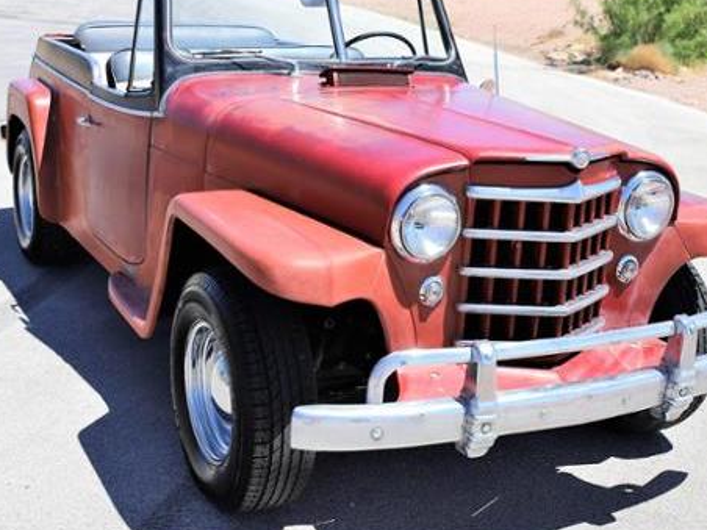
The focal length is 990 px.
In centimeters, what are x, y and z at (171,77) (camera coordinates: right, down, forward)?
(-71, -73, 385)

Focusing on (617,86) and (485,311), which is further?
(617,86)

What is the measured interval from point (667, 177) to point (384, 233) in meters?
1.09

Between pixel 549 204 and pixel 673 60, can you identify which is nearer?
pixel 549 204

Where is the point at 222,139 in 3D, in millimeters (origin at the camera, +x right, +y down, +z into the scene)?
(-453, -434, 3418)

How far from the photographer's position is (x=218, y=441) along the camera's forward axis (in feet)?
10.7

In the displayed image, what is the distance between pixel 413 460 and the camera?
139 inches

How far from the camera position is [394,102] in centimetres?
367

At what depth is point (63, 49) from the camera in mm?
5065

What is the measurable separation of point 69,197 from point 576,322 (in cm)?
277

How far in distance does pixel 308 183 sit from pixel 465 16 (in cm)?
2830

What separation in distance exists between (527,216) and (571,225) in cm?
13

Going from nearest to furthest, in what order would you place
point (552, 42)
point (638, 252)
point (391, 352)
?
point (391, 352)
point (638, 252)
point (552, 42)

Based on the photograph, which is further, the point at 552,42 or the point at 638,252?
the point at 552,42

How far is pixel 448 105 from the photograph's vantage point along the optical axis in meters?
3.67

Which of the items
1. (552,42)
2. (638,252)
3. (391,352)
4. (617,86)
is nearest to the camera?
(391,352)

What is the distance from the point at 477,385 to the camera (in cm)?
265

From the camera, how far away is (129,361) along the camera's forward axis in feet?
14.0

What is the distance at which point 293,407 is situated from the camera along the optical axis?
2.81m

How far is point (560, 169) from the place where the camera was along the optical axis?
2.97 m

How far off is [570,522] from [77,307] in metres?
2.74

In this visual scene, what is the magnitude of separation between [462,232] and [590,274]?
0.54 meters

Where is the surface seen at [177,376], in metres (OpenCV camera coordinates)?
(-0.59, 0.37, 3.32)
